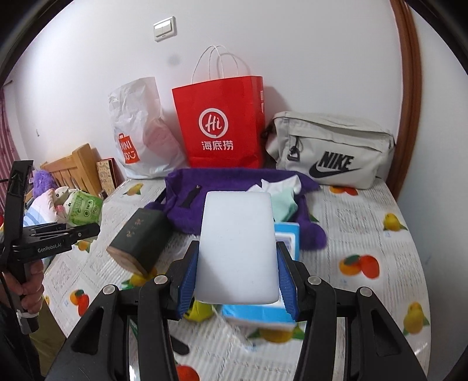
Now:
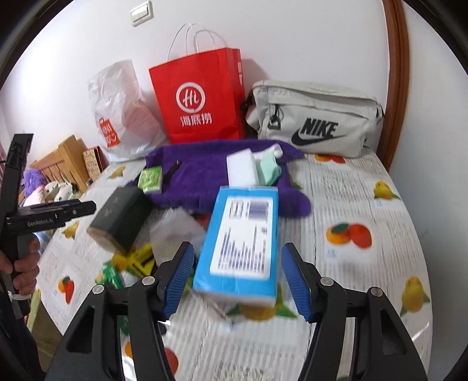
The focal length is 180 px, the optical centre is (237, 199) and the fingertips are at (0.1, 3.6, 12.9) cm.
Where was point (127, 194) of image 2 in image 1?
[149, 216]
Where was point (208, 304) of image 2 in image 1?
[231, 328]
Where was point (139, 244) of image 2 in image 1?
[161, 267]
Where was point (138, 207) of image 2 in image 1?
[159, 231]
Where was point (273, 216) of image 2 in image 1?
[295, 250]
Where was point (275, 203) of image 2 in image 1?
[296, 238]
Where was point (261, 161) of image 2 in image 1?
[280, 194]
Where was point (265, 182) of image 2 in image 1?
[283, 217]
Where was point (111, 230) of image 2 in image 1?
[132, 251]
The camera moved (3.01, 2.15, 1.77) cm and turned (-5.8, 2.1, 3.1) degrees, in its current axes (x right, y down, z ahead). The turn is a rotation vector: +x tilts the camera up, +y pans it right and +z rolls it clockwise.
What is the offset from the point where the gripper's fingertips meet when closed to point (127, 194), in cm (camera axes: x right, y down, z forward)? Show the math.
Same point in image 1: (149, 216)
Lens distortion: too large to triangulate
Depth: about 29.2 cm
Right of the camera: about -20.7 cm
Down from the camera: about -0.9 cm
From the fingertips = (right, down, depth) - fingertips = (-20.7, -0.9, 29.2) - (0.1, 3.6, 12.9) = (-20.8, -4.5, 16.3) cm
If I closed now, would that point be between the fingertips? no
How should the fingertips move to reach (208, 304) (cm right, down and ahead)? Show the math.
Same point in image 1: (231, 328)
Lens distortion: too large to triangulate
Depth: about 20.3 cm
Right of the camera: about -3.8 cm
Down from the camera: about 13.6 cm
From the fingertips = (right, down, depth) - fingertips = (-3.8, 13.6, 20.3) - (0.1, 3.6, 12.9) = (-3.9, 10.0, 7.4) cm
If I closed now, would that point be between the fingertips? no
